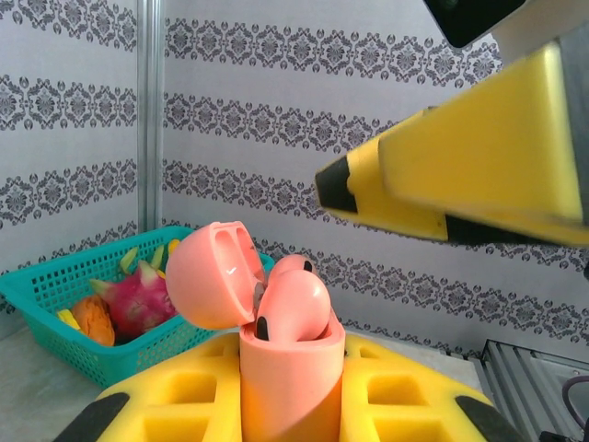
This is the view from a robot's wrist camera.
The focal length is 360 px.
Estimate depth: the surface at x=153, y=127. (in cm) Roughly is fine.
73 centimetres.
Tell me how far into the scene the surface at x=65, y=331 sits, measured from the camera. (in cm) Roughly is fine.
41 centimetres.
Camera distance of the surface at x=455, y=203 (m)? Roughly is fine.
0.08 metres.
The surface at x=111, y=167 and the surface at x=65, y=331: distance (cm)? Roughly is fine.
36 centimetres.
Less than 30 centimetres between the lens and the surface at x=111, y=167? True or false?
False.
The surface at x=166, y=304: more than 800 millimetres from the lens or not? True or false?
False.
